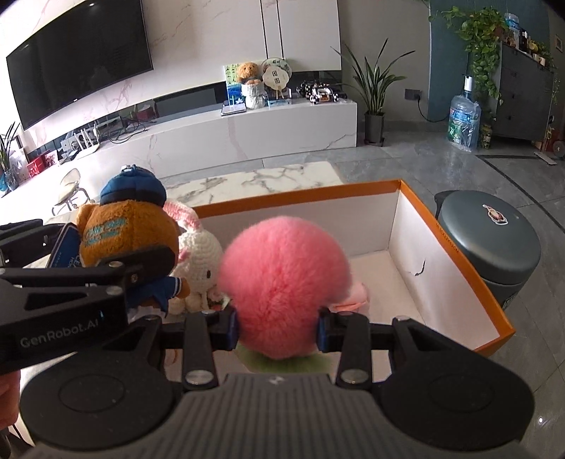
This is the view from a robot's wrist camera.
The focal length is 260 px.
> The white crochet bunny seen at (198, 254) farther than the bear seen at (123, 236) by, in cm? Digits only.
9.3
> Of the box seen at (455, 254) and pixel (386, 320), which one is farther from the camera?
pixel (386, 320)
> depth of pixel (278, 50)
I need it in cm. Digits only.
137.4
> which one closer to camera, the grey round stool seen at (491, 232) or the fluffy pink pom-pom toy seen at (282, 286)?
fluffy pink pom-pom toy
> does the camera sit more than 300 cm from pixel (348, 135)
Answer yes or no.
No.
